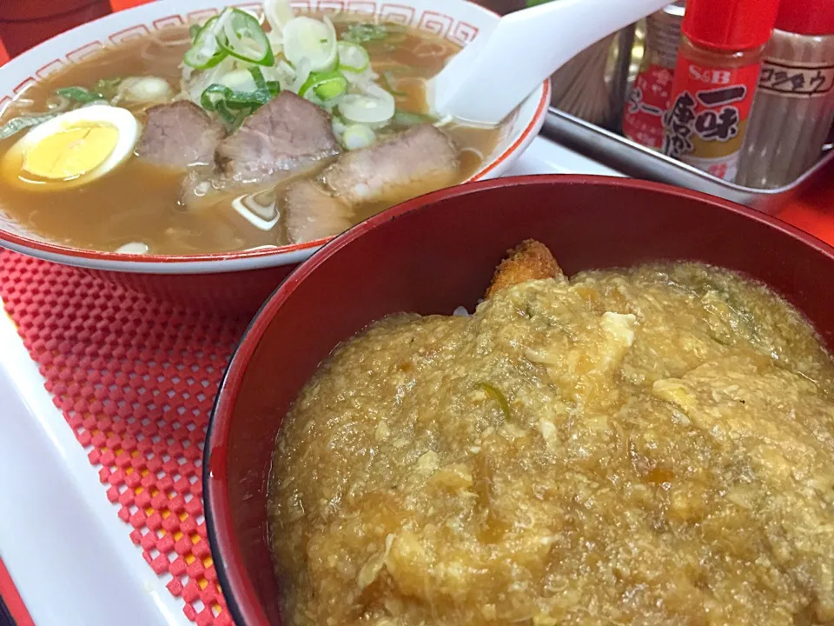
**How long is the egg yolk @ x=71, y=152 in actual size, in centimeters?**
roughly 3.8 centimeters

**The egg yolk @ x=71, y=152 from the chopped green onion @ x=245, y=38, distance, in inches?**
roughly 3.2 inches

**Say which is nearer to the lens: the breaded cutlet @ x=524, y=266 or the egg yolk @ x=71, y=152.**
the breaded cutlet

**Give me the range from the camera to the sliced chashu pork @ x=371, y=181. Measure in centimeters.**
roughly 31.9 centimeters

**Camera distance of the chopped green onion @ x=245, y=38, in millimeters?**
roughly 366 millimeters

